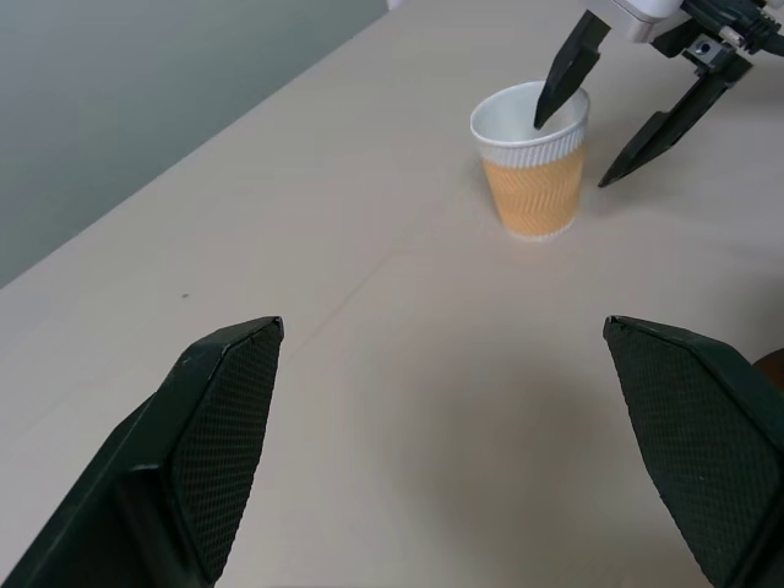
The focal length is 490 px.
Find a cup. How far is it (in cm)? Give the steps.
Location: (532, 165)
Edges: (517, 235), (532, 83)
Size in pixels = sqrt((532 - 517)**2 + (235 - 83)**2) = 153 px
Real size ~ 10.0 cm
Distance = focal length * real size / size in pixels = 490 * 10.0 / 153 = 32.0 cm
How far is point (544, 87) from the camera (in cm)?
29.7
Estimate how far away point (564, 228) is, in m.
0.336
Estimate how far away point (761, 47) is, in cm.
21.5
